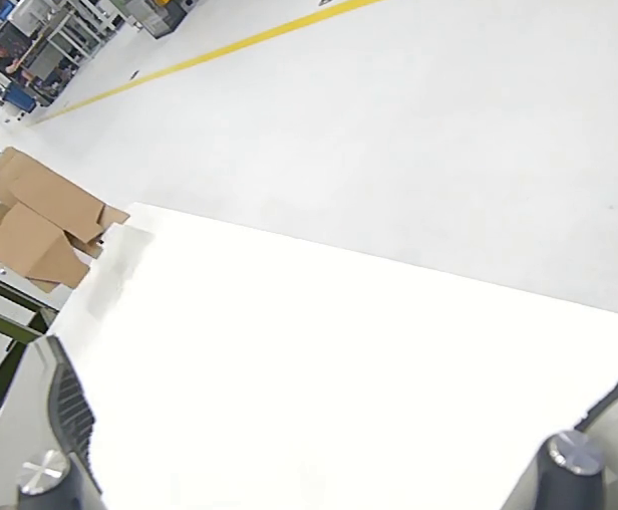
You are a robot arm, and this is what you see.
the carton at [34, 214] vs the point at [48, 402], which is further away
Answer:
the carton at [34, 214]
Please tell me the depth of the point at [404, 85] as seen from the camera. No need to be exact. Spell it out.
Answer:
one hundred sixty-six centimetres
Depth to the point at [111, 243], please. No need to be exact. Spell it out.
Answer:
seventy-nine centimetres
